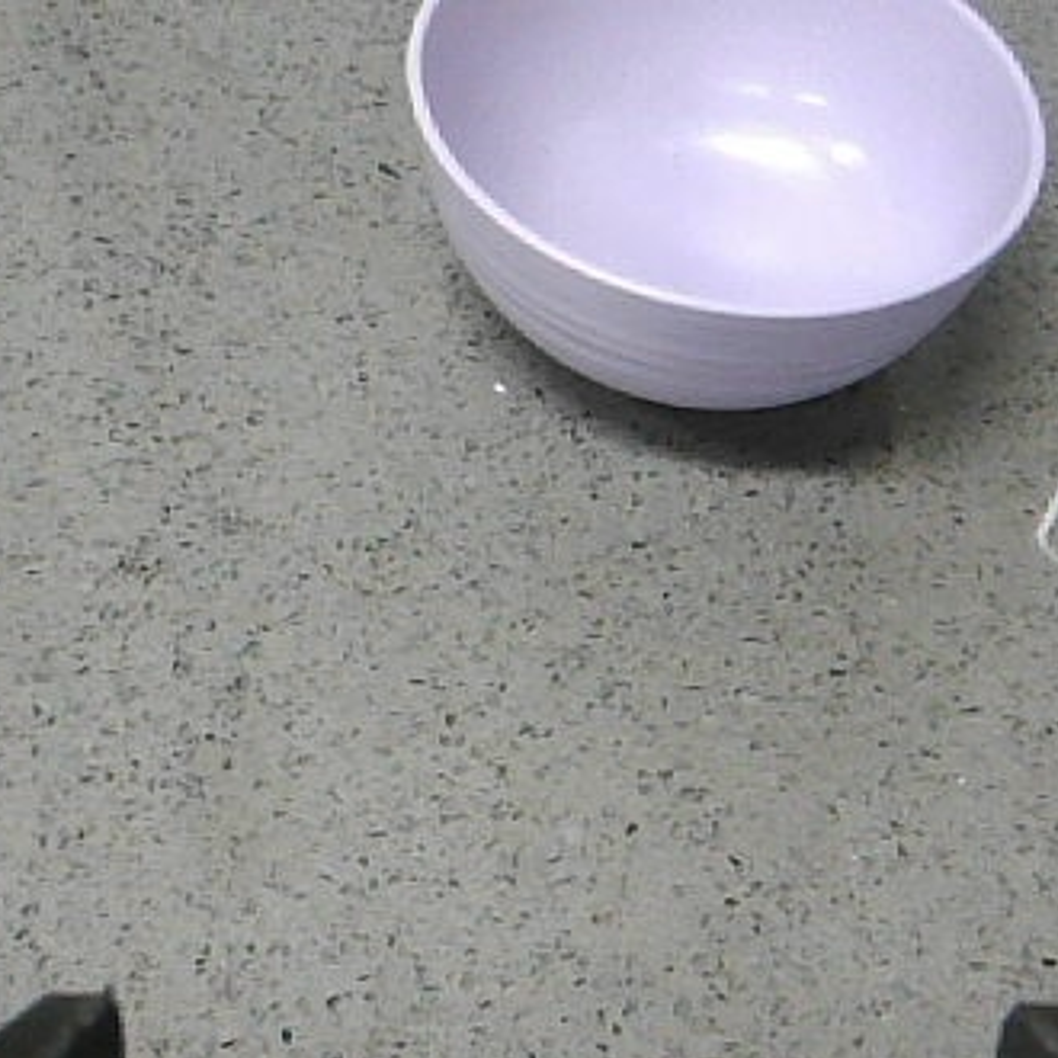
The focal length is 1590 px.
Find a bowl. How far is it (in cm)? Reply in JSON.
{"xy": [722, 206], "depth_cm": 38.5}
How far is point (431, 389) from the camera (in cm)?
35.9
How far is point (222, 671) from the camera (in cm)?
31.3
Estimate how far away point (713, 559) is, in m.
0.34
